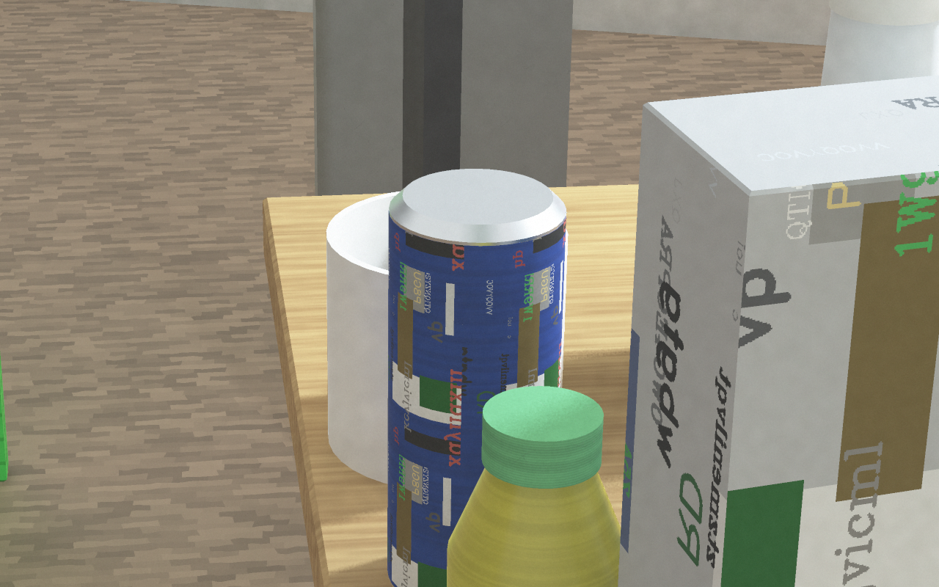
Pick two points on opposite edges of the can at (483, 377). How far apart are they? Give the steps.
True size ≈ 5.2 cm
Edges: (388, 377), (560, 378)
Size in the image = √((560 - 388)² + (378 - 377)²) = 172 px
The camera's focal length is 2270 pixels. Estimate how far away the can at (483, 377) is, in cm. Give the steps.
Depth = focal length × true size / size in the image = 2270 × 5.2 / 172 = 68.6 cm
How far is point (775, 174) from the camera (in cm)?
45.9
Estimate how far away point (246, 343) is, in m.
2.649
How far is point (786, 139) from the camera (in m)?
0.478
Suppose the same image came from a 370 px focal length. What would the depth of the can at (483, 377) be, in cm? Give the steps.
Depth = focal length × true size / size in the image = 370 × 5.2 / 172 = 11.2 cm
